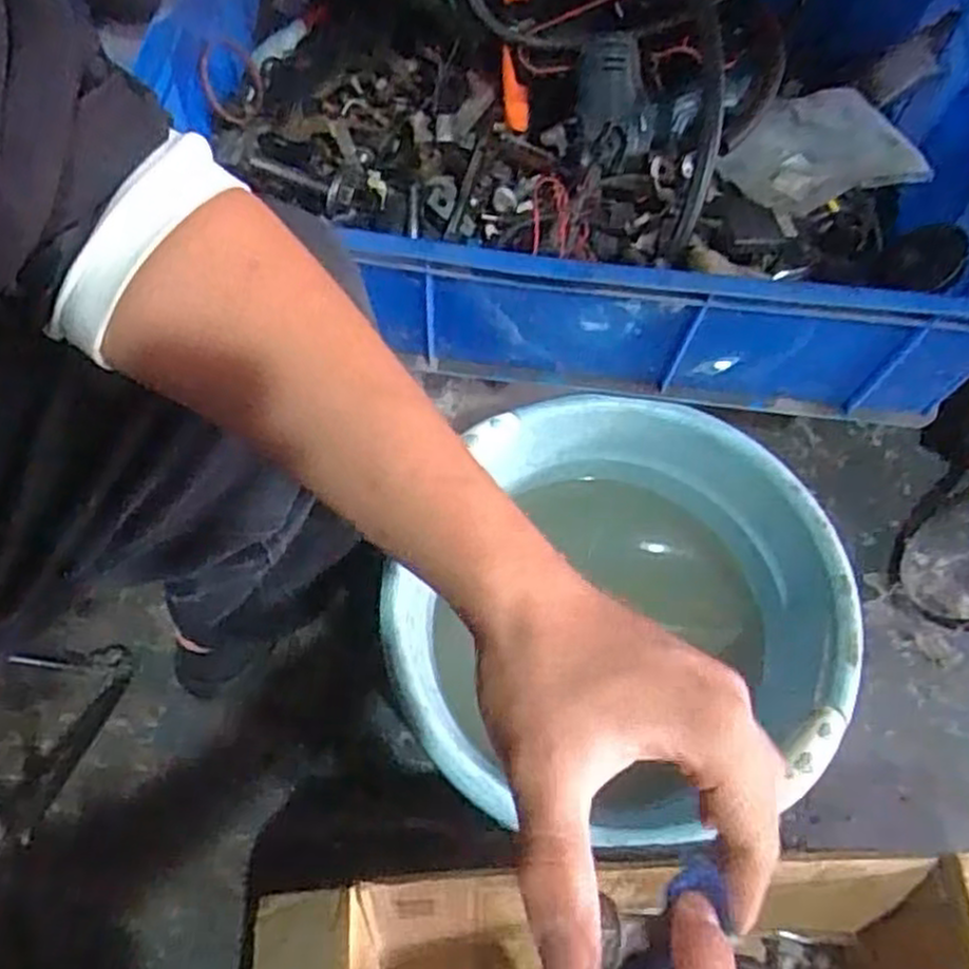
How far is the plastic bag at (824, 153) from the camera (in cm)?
63.4
